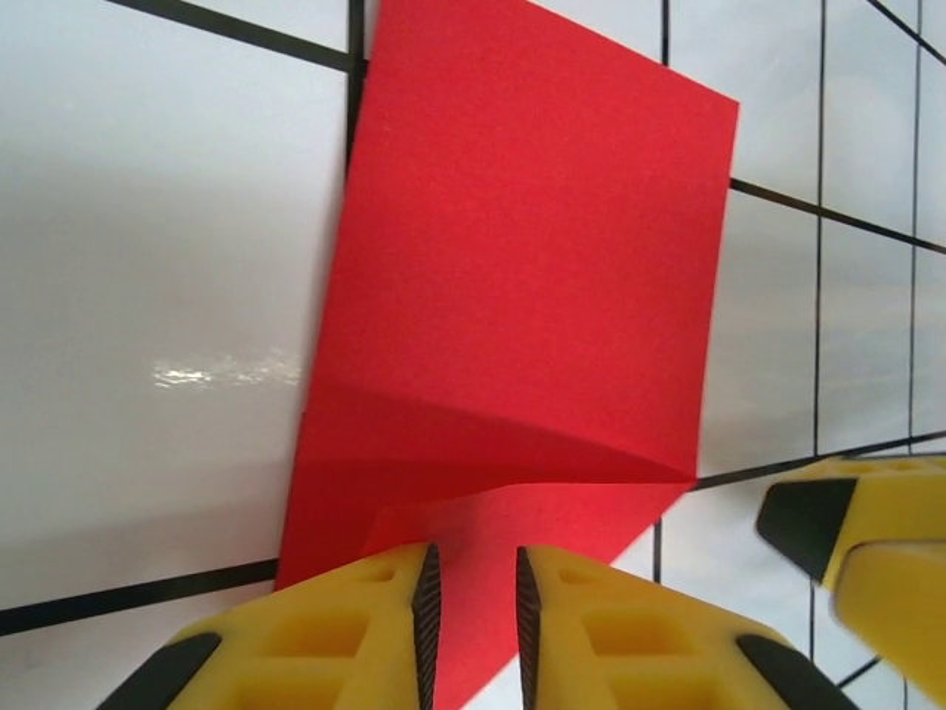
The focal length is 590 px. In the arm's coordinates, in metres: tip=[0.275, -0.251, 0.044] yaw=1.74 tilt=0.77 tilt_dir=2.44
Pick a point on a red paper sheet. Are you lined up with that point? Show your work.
Red paper sheet: pixel (513, 336)
Where the gripper would land if it went straight down: (378, 523)
Error right in the picture ≈ 0.036 m
Error up in the picture ≈ 0.039 m
Picture right, in the arm's axes = (cos(yaw), sin(yaw)) = (cos(1.74), sin(1.74)) = (-0.168, 0.986)
Picture up, in the arm's axes = (-sin(yaw), cos(yaw)) = (-0.986, -0.168)
Move = error right · picture right + error up · picture up = 0.036 · (-0.168, 0.986) + 0.039 · (-0.986, -0.168) = (-0.045, 0.029) m
Target = tip + move = (0.275, -0.251) + (-0.045, 0.029) = (0.230, -0.222) m
Length of the move = √((-0.045)² + 0.029²) = 0.054 m
Lined up (within 0.02 m)? 0.054 ≥ 0.02, so no
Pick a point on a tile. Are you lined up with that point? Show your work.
Tile: pixel (172, 176)
Where the gripper would land if it went straight down: (378, 523)
Error right in the picture ≈ -0.039 m
Error up in the picture ≈ 0.065 m
Picture right, in the arm's axes = (cos(yaw), sin(yaw)) = (cos(1.74), sin(1.74)) = (-0.168, 0.986)
Picture up, in the arm's axes = (-sin(yaw), cos(yaw)) = (-0.986, -0.168)
Move = error right · picture right + error up · picture up = -0.039 · (-0.168, 0.986) + 0.065 · (-0.986, -0.168) = (-0.058, -0.049) m
Target = tip + move = (0.275, -0.251) + (-0.058, -0.049) = (0.217, -0.300) m
Length of the move = √((-0.058)² + (-0.049)²) = 0.076 m
Lined up (within 0.02 m)? 0.076 ≥ 0.02, so no
